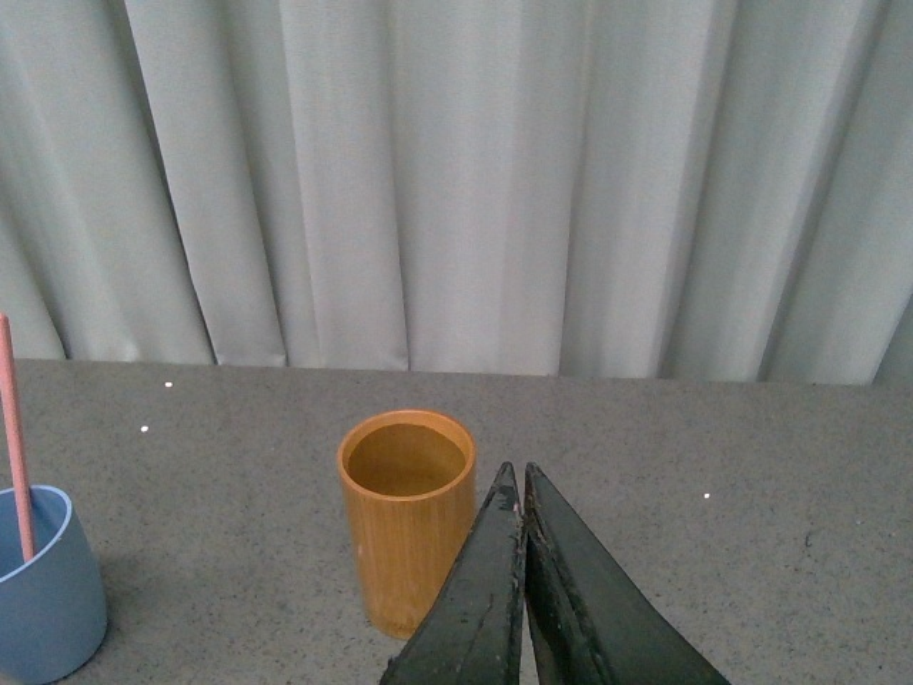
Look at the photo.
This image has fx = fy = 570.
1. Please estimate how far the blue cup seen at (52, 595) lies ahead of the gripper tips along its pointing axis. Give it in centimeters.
12.7 cm.
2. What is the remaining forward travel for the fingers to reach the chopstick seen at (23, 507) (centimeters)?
16.5 cm more.
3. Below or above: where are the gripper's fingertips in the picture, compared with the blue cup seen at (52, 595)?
The gripper's fingertips appear above the blue cup seen at (52, 595) in the picture.
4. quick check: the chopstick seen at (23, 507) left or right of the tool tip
Left for the chopstick seen at (23, 507).
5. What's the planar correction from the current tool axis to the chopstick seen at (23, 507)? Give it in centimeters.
Move the gripper 26.5 cm to the left and 17.8 cm down.
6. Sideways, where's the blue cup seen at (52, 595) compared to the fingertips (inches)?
9.3 in to the left, more or less.
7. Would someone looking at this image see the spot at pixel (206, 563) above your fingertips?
No.
